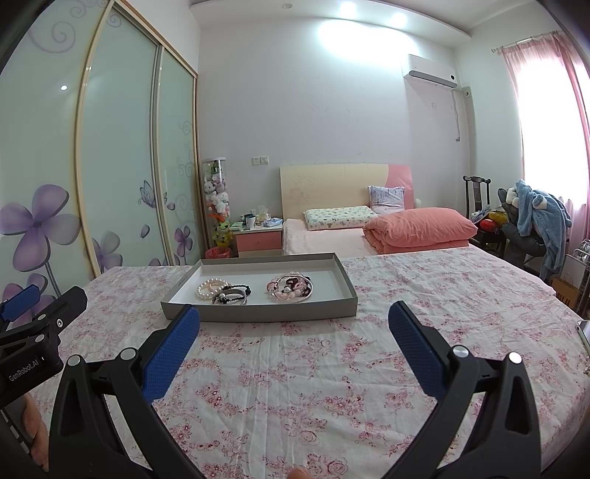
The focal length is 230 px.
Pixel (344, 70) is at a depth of 6.6 ft.
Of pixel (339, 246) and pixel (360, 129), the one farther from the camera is pixel (360, 129).
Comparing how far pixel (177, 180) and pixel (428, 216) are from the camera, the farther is pixel (177, 180).
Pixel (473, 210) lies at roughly 6.8 ft from the camera.
